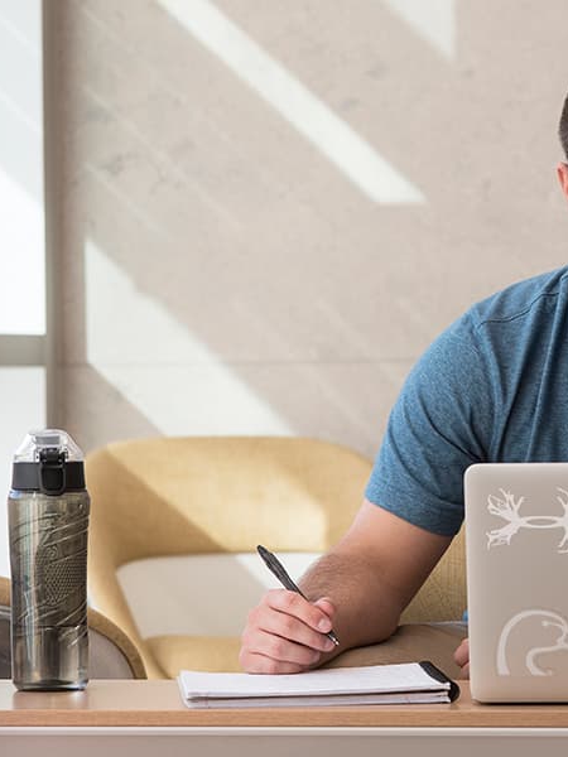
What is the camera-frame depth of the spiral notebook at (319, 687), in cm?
289.6
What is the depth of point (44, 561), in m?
2.991
